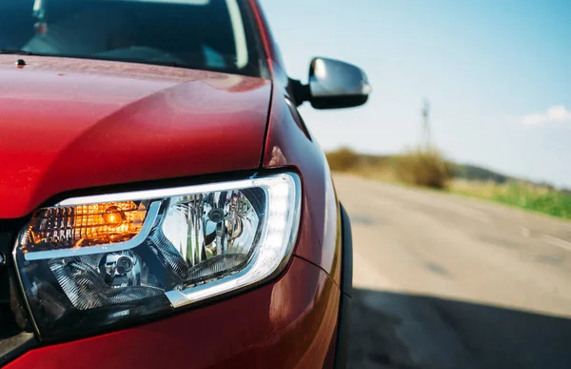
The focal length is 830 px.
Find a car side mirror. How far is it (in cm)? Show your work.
Pixel: (337, 84)
Endpoints: (309, 78), (370, 92)
Apparent size = √((370 − 309)² + (92 − 78)²) = 63 px
Physical size ≈ 19.1 cm
Distance = focal length × physical size / apparent size = 830 × 19.1 / 63 = 251.6 cm
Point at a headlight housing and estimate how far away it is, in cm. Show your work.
Pixel: (154, 251)
Endpoints: (20, 279), (297, 214)
Apparent size = √((297 − 20)² + (279 − 214)²) = 285 px
Physical size ≈ 49.3 cm
Distance = focal length × physical size / apparent size = 830 × 49.3 / 285 = 143.6 cm
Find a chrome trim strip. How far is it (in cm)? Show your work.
Pixel: (162, 193)
Endpoints: (57, 204), (266, 177)
Apparent size = √((266 − 57)² + (204 − 177)²) = 211 px
Physical size ≈ 37.0 cm
Distance = focal length × physical size / apparent size = 830 × 37.0 / 211 = 145.5 cm
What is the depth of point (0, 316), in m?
1.36
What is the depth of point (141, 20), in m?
2.59
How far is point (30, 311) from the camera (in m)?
1.37
